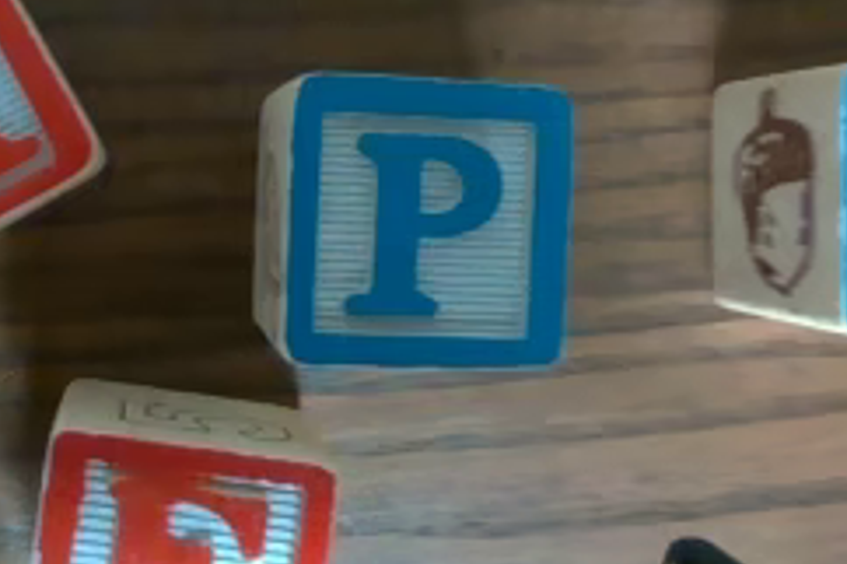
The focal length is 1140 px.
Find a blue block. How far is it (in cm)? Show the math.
Pixel: (425, 183)
Edges: (265, 217), (569, 227)
Size in the image = √((569 − 265)² + (227 − 217)²) = 304 px
Physical size ≈ 3.2 cm
Depth = focal length × physical size ÷ size in the image = 1140 × 3.2 ÷ 304 = 12.0 cm
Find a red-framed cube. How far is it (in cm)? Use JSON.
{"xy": [183, 537], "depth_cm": 11.5}
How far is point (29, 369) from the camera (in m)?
0.143
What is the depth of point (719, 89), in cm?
15.2
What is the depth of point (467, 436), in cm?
15.0
